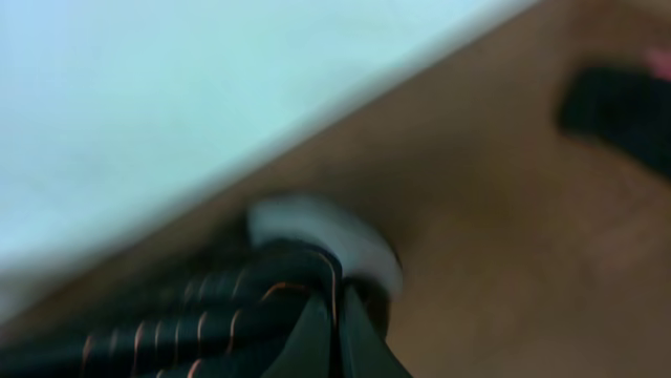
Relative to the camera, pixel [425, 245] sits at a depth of 369 mm.
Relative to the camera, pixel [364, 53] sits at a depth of 465 mm.
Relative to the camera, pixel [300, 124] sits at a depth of 504 mm.
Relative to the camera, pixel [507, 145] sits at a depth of 385 mm.
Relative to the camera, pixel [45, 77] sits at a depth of 332 mm.
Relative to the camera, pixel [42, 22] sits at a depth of 298 mm.
